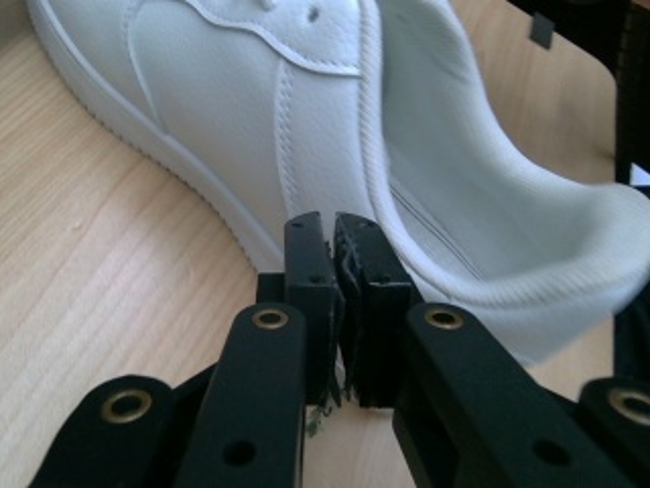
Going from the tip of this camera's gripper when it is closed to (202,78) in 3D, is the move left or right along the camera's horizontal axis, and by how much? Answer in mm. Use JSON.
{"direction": "left", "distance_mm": 44}

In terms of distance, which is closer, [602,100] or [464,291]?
[464,291]

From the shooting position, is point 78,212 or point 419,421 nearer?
point 419,421

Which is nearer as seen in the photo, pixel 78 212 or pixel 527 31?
pixel 78 212

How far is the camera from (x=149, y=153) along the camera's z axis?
189 mm

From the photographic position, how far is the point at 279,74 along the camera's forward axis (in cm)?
14.2

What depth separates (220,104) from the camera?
15.5cm

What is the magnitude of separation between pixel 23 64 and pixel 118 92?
5.5 centimetres

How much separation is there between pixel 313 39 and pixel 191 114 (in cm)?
5.5

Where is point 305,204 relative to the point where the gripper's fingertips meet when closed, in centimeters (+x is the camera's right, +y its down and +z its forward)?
(-0.6, -1.5, 3.2)

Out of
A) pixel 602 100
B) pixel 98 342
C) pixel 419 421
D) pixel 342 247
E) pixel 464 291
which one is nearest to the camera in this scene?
pixel 419 421

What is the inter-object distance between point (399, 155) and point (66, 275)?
141mm

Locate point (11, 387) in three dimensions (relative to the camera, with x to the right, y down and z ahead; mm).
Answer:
(-102, 47, 133)

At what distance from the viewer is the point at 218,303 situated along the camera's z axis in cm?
17.4

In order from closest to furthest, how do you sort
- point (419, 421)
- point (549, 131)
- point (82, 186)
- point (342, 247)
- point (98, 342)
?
point (419, 421)
point (342, 247)
point (98, 342)
point (82, 186)
point (549, 131)

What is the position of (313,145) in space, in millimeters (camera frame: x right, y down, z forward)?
(-4, -30, 134)

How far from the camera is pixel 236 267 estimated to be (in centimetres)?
18.5

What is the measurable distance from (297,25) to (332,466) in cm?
15.5

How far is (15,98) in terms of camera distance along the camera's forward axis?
0.179 m

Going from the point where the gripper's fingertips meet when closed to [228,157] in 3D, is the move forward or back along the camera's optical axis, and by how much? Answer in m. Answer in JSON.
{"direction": "forward", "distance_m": 0.052}

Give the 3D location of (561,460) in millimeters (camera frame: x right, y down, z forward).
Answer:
(26, 24, 51)

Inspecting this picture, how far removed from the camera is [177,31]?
0.511 feet

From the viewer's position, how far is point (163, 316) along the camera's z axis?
0.163 meters

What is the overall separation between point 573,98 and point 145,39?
0.337 m

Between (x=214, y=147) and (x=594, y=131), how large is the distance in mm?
315

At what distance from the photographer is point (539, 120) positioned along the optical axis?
331mm

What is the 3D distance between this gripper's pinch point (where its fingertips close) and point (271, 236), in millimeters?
61
